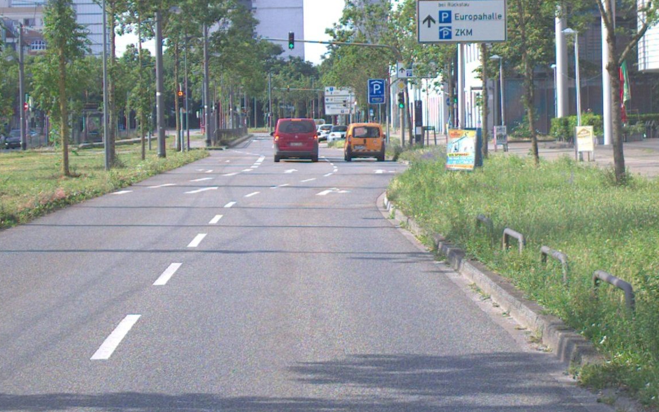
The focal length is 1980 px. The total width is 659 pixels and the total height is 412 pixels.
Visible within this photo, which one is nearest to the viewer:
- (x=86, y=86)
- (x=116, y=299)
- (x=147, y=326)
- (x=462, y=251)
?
(x=147, y=326)

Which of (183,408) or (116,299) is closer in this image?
(183,408)

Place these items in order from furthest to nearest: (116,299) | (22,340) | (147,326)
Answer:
(116,299) → (147,326) → (22,340)

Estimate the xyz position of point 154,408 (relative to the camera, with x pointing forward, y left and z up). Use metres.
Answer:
(10.74, 0.95, -1.09)

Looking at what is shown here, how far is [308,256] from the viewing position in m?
23.5

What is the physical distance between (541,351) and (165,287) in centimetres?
584

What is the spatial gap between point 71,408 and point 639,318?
4163 mm

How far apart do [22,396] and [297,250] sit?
13625mm

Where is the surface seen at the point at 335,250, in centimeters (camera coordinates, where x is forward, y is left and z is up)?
(2479, -8, -56)

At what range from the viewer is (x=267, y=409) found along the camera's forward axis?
10.8m

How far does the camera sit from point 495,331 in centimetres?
1508

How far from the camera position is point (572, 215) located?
26056 mm

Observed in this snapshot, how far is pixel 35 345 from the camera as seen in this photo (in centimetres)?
1386

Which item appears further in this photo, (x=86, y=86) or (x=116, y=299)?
(x=86, y=86)

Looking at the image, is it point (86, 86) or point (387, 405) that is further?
point (86, 86)

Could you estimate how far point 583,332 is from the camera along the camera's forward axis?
1353 cm

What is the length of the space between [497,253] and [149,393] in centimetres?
912

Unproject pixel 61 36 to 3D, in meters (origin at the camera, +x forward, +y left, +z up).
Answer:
(49.30, 6.71, 4.22)

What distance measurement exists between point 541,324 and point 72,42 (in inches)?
1423

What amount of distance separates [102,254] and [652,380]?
1347cm

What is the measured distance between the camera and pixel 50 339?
1421 cm

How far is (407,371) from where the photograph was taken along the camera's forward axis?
12606 millimetres

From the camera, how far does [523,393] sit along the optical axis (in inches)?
458
